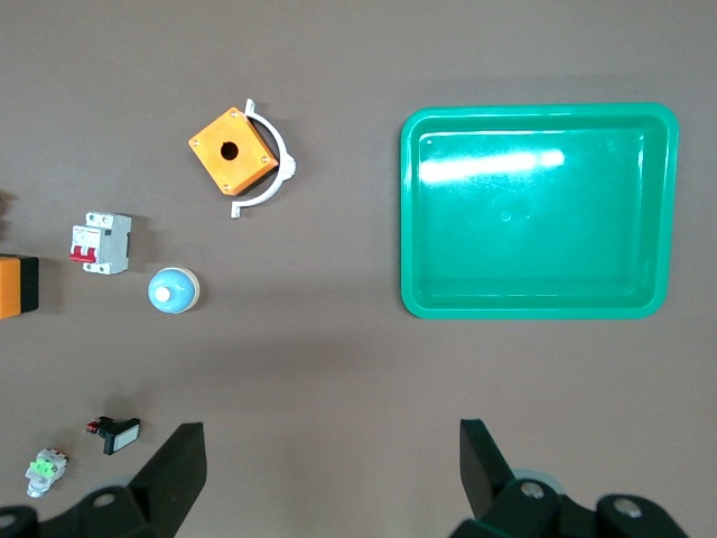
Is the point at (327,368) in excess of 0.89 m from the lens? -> No
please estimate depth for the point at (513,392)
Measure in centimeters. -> Roughly 59.4 cm
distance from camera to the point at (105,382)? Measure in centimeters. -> Roughly 62.9 cm
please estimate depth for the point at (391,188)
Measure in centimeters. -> Roughly 56.9 cm
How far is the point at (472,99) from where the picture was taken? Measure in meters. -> Roughly 0.548 m
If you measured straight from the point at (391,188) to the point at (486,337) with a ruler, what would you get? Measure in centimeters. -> Roughly 23.8 cm
